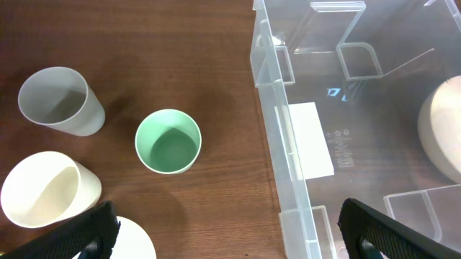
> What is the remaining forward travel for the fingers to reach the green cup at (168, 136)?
Around 9.3 in to go.
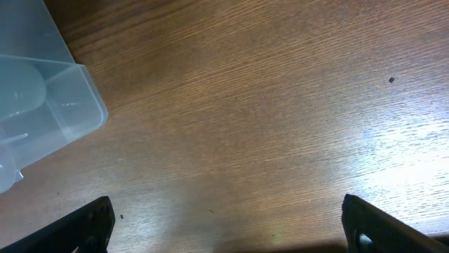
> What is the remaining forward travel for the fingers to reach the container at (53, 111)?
Around 7.8 in to go.
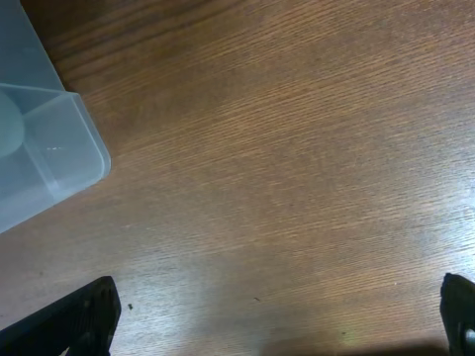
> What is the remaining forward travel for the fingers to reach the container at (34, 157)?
Around 7.8 in to go.
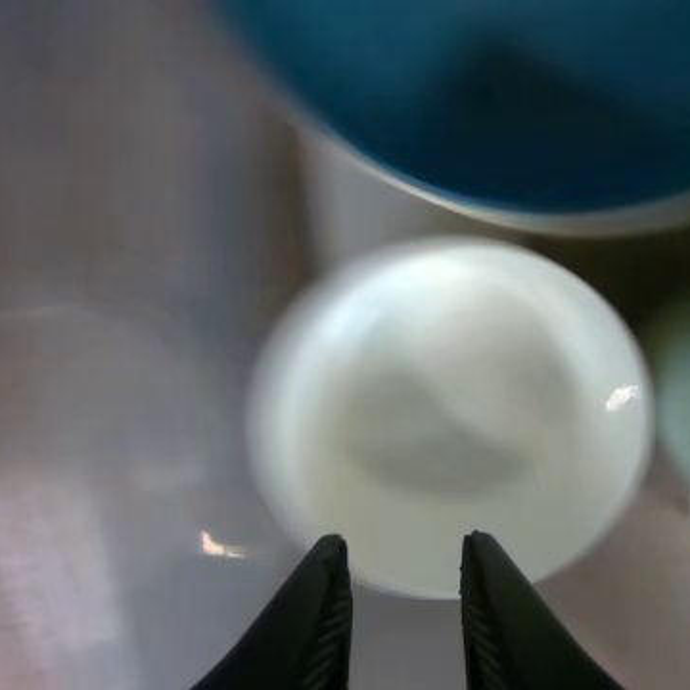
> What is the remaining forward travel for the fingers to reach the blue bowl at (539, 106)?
Around 5.5 in to go.
